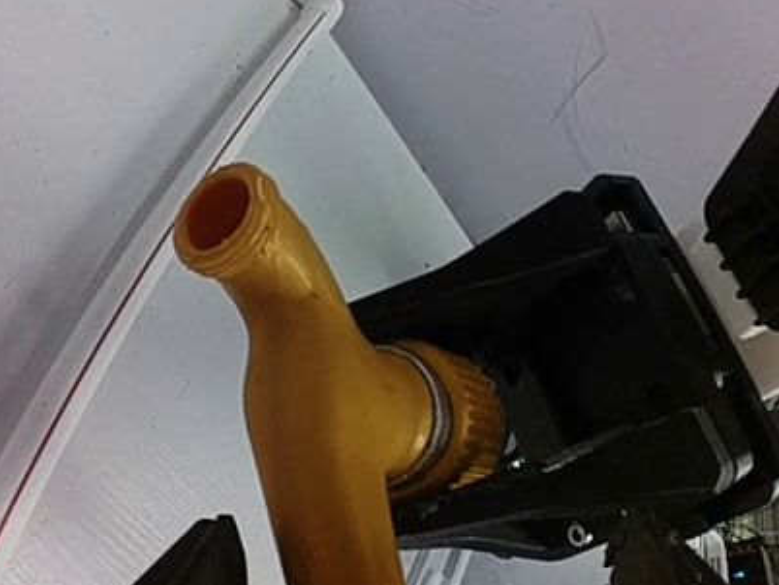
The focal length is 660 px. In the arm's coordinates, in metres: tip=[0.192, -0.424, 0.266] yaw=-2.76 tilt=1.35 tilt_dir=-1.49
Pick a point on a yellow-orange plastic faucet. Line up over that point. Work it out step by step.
Yellow-orange plastic faucet: at (361, 425)
Spot straight below the gripper: (404, 554)
Offset right in the picture: about -0.013 m
Offset up in the picture: about 0.018 m
Picture right, in the arm's axes = (cos(yaw), sin(yaw)) = (cos(-2.76), sin(-2.76)) = (-0.928, -0.372)
Picture up, in the arm's axes = (-sin(yaw), cos(yaw)) = (0.372, -0.928)
Move = offset right * picture right + offset up * picture up = -0.013 * (-0.928, -0.372) + 0.018 * (0.372, -0.928) = (0.019, -0.012) m
New position = tip + move = (0.192, -0.424) + (0.019, -0.012) = (0.211, -0.436) m
Length of the move = sqrt(0.019^2 + (-0.012)^2) = 0.022 m
Lined up already (within 0.02 m)? 0.022 >= 0.02, so no
